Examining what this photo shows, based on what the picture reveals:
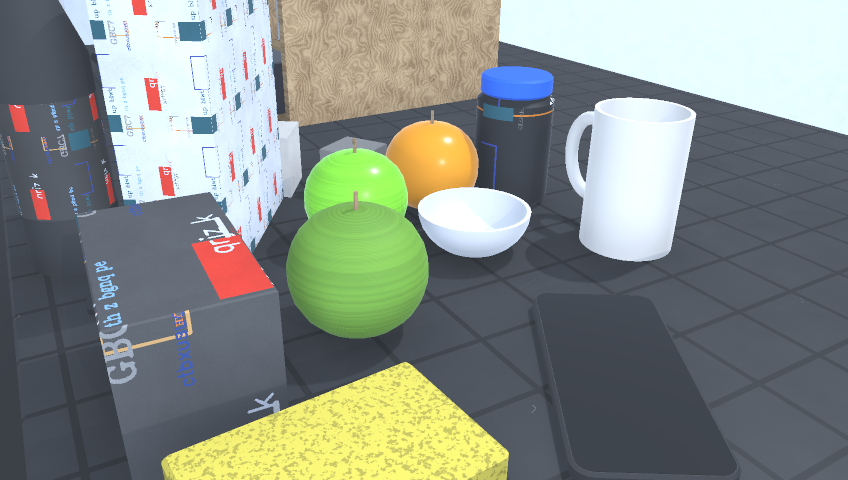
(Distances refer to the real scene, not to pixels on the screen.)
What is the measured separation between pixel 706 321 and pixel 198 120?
0.322 meters

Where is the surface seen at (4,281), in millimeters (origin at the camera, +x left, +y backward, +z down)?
(1366, -2248, 135)

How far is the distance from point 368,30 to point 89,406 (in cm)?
54.8

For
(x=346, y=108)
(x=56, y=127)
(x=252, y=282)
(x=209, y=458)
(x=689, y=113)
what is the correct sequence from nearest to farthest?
(x=209, y=458), (x=252, y=282), (x=56, y=127), (x=689, y=113), (x=346, y=108)

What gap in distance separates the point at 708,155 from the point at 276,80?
46.2 cm

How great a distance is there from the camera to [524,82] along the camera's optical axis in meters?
0.521

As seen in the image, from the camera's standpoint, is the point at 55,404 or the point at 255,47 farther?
the point at 255,47

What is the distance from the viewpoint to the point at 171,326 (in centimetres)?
26.9

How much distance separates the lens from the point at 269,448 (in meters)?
0.266

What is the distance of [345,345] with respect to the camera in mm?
389

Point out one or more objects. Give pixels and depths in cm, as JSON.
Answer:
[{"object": "jar", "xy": [514, 131], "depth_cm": 53.5}, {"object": "bowl", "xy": [474, 216], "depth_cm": 52.6}]

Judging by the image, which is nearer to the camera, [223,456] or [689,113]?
[223,456]

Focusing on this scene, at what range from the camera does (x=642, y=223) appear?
0.474m

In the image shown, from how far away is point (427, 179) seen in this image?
1.714 feet

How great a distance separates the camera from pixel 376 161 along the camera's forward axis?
47.5cm

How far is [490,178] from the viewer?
1.831ft

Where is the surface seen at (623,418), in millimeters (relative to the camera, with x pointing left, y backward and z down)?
(-94, -324, 84)

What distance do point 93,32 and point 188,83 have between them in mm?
55
